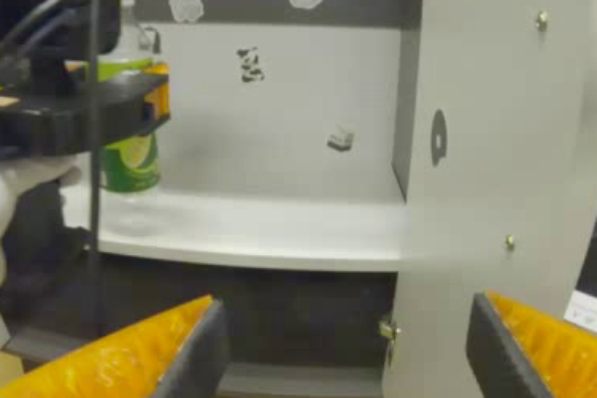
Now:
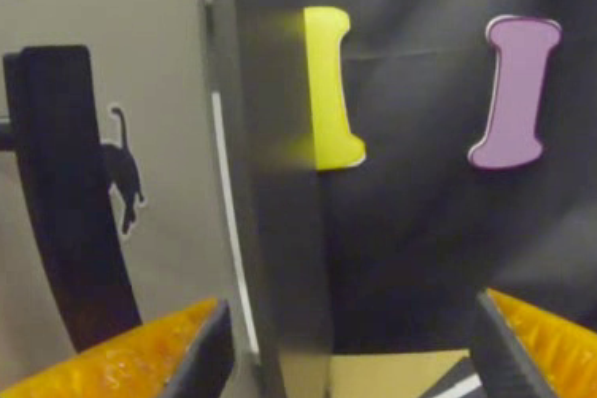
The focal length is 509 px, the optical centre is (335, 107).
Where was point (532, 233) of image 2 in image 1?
hidden
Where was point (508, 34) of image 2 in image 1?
hidden
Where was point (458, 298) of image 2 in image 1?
hidden
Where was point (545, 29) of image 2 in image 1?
hidden
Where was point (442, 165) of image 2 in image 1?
hidden
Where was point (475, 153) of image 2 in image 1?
hidden
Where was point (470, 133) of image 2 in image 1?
hidden
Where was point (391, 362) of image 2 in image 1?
hidden
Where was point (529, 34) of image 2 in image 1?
hidden
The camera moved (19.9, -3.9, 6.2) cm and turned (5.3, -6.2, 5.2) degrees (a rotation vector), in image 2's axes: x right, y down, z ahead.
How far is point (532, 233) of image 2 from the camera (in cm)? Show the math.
Same point in image 1: hidden, so can't triangulate
Depth by eye ≈ 86.6 cm
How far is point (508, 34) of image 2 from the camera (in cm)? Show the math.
Same point in image 1: hidden, so can't triangulate
Depth by eye ≈ 83.1 cm
